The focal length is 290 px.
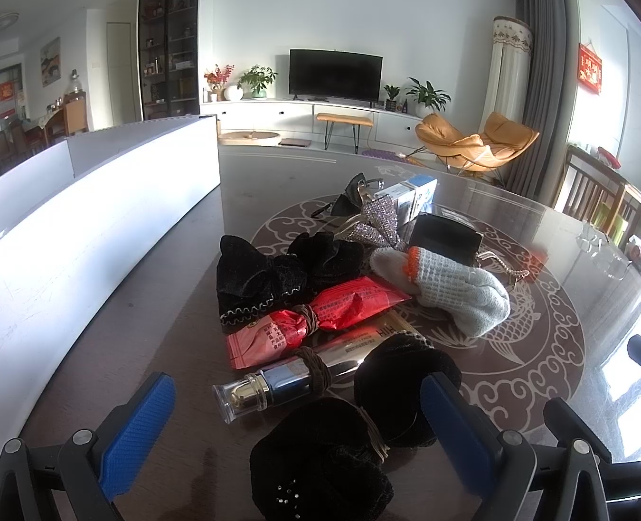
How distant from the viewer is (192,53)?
2.358m

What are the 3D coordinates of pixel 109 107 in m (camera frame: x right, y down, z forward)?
(-3.117, -2.490, 3.165)

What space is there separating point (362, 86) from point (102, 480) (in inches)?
120.84

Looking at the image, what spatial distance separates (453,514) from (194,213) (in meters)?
0.356

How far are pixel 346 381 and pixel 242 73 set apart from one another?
3.301m

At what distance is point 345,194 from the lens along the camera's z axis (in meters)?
0.227

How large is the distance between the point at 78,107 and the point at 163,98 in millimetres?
1603

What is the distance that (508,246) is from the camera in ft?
1.078

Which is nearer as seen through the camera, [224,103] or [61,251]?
[61,251]

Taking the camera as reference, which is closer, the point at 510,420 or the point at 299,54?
the point at 510,420

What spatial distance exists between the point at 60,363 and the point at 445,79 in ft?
10.743

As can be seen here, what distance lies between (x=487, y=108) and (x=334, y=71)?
4.958 ft

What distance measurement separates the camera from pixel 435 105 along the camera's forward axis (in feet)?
7.952

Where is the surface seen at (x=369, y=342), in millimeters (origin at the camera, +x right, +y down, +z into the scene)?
(30, 49, 171)

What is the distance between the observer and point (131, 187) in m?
0.203

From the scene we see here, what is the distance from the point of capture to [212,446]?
0.119m

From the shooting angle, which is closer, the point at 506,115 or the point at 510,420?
the point at 510,420

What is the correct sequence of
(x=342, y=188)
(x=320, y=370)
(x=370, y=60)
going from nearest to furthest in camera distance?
(x=320, y=370) → (x=342, y=188) → (x=370, y=60)

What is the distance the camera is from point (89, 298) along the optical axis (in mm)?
166

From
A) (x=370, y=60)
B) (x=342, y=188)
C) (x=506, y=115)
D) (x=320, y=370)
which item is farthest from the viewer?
(x=370, y=60)

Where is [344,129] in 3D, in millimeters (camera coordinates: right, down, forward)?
(241, -1255, 2605)

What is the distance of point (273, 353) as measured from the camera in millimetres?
148

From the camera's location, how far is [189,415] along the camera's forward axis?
0.131 m
